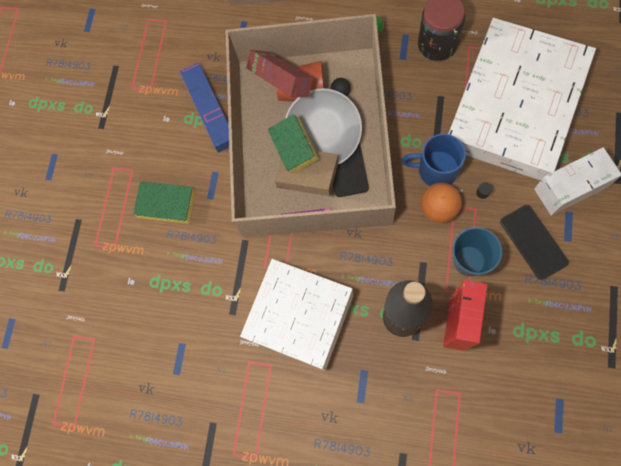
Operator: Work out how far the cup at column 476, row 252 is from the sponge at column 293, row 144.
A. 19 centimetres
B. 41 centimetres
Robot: B. 41 centimetres
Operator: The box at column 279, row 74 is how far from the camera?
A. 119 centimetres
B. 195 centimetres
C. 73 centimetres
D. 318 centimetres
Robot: A. 119 centimetres
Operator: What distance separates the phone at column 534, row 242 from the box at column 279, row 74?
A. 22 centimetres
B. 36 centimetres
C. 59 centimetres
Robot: C. 59 centimetres
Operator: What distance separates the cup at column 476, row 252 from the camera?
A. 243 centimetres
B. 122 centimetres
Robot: B. 122 centimetres
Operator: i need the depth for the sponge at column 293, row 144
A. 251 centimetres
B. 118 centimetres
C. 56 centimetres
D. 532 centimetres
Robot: B. 118 centimetres
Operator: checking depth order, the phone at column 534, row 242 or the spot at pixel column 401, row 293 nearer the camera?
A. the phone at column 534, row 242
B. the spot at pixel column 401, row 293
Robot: B. the spot at pixel column 401, row 293
